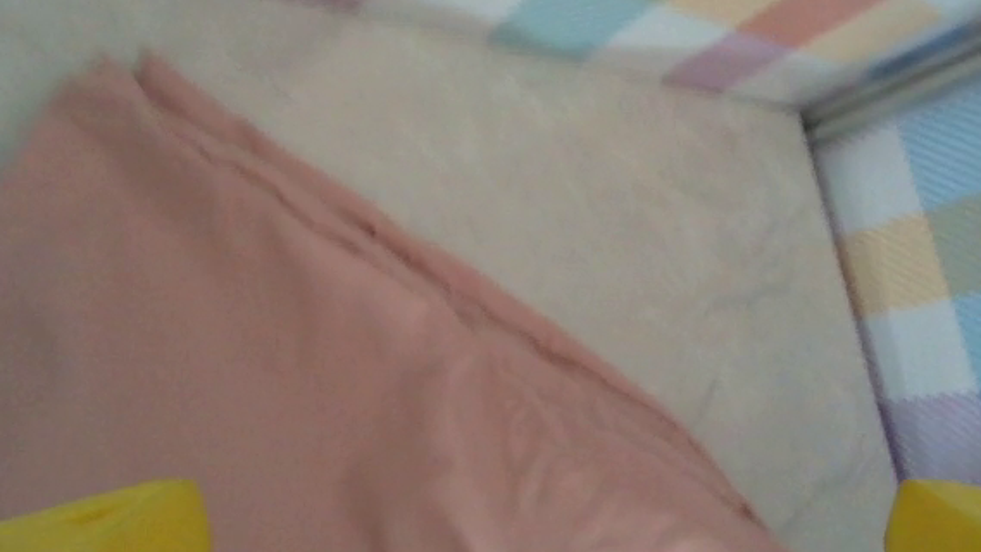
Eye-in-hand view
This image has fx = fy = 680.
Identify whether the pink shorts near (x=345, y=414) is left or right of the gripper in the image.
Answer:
left
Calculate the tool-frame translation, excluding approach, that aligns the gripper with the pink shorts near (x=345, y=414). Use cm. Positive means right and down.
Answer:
-8.9, 12.4
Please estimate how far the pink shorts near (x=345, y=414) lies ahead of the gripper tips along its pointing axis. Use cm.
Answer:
17.6
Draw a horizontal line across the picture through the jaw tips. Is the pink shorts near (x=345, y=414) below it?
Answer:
no
